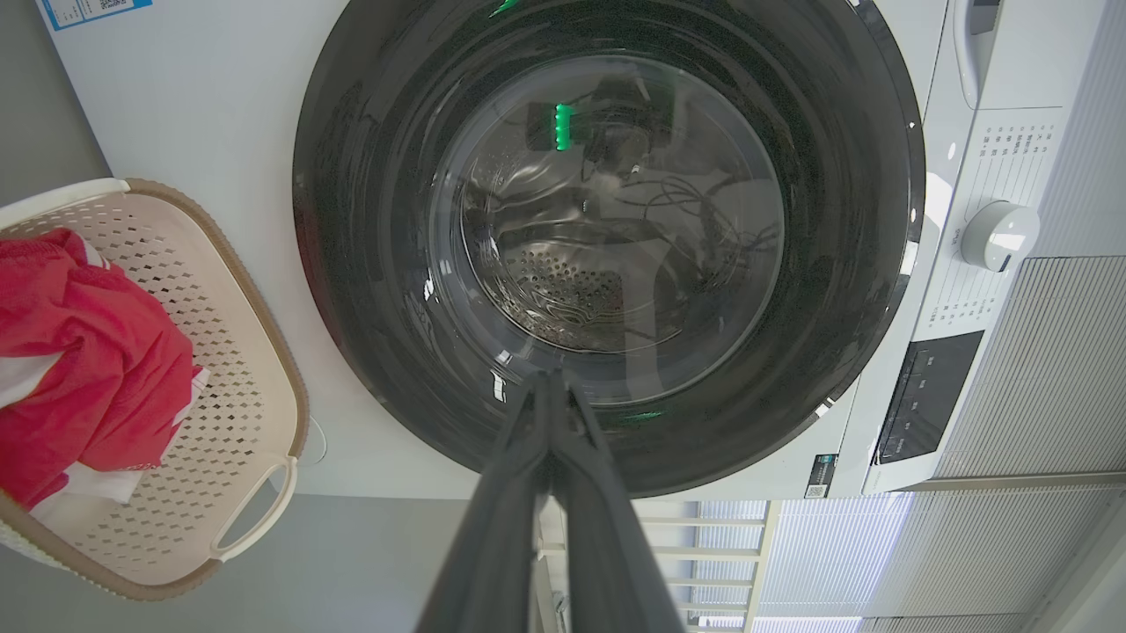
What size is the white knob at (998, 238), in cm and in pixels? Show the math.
Actual size: about 4.9 cm
Edge pixels: (988, 270), (1011, 203)
Apparent size = sqrt((1011 - 988)^2 + (270 - 203)^2) = 71 px
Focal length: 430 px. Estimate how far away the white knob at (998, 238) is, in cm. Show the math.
Depth = focal length * actual size / apparent size = 430 * 4.9 / 71 = 29.7 cm
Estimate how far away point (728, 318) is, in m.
0.362
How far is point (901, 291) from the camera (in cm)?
29.6
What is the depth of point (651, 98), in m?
0.308
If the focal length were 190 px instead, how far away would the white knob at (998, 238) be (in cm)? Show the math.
Depth = focal length * actual size / apparent size = 190 * 4.9 / 71 = 13.1 cm
